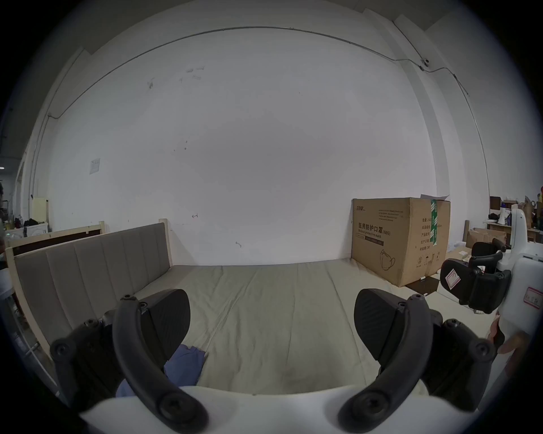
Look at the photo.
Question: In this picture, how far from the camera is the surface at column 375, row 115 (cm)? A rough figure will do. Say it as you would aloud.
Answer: one hundred fifteen centimetres

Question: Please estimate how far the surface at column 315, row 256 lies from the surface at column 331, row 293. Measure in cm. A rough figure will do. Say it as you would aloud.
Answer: fifty-one centimetres

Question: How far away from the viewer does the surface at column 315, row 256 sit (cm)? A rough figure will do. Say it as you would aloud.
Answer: one hundred twenty-two centimetres

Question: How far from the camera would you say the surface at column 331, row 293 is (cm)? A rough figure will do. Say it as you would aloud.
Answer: seventy-two centimetres

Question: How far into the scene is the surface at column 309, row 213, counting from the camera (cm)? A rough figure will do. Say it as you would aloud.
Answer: one hundred twenty centimetres

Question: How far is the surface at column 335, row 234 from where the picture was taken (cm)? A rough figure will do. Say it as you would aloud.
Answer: one hundred twenty-two centimetres

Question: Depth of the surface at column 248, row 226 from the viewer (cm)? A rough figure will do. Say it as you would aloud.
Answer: one hundred seventeen centimetres

